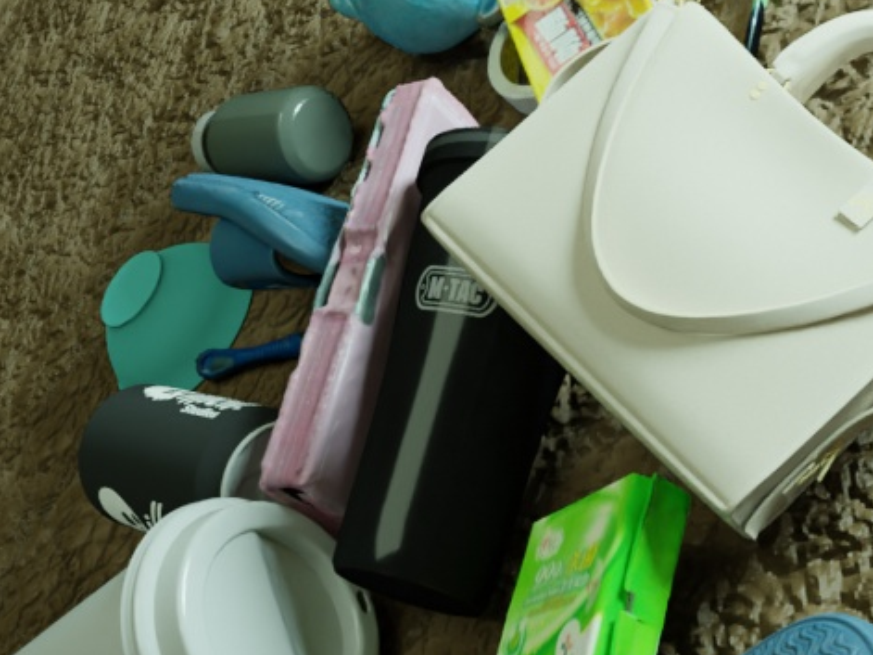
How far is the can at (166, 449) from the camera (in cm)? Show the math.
Edges: (77, 455), (262, 455)
True span across the line of sight ≈ 9.8 cm
Span in pixels = 262 - 77 = 185 px
Focal length ≈ 1700 px
Distance from the camera = focal length × true span / span in pixels = 1700 × 9.8 / 185 = 90.1 cm
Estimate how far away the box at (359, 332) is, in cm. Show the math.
Edges: (438, 78), (289, 507)
True span across the line of sight ≈ 22.7 cm
Span in pixels = √((438 - 289)² + (507 - 78)²) = 454 px
Distance from the camera = focal length × true span / span in pixels = 1700 × 22.7 / 454 = 85.0 cm
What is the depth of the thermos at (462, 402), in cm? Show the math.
Edges: (502, 131), (394, 600)
True span across the line of sight ≈ 22.2 cm
Span in pixels = √((502 - 394)² + (600 - 131)²) = 481 px
Distance from the camera = focal length × true span / span in pixels = 1700 × 22.2 / 481 = 78.5 cm
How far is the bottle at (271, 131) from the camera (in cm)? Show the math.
Edges: (198, 119), (354, 145)
True span across the line of sight ≈ 9.8 cm
Span in pixels = √((354 - 198)² + (145 - 119)²) = 158 px
Distance from the camera = focal length × true span / span in pixels = 1700 × 9.8 / 158 = 105.4 cm
